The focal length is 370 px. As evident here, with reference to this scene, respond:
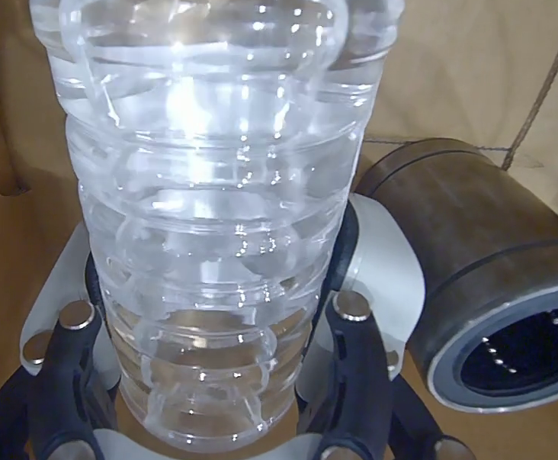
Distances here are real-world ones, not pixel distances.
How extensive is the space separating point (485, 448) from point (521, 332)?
87 millimetres

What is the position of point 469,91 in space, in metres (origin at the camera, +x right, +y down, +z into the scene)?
(0.062, -0.044, 0.128)

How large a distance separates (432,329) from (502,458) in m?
0.107

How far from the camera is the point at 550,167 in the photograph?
0.150 m

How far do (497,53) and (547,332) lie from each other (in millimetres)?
82

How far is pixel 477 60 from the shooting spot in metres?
0.122

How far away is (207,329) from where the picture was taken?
0.084m

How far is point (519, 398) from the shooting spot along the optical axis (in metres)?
0.114

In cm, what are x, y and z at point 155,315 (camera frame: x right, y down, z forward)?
(-2.9, 2.1, 8.5)

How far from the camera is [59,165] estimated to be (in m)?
0.123

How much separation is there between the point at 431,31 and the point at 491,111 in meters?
0.037

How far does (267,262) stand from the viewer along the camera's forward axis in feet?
0.248

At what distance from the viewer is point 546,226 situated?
0.337 feet

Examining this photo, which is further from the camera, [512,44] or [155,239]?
[512,44]

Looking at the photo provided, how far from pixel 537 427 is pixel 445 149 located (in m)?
0.130

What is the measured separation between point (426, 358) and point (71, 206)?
12.8 cm

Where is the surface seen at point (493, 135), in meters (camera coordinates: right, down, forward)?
(0.075, -0.032, 0.139)

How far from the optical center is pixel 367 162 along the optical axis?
0.460 feet

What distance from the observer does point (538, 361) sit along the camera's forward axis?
112 millimetres
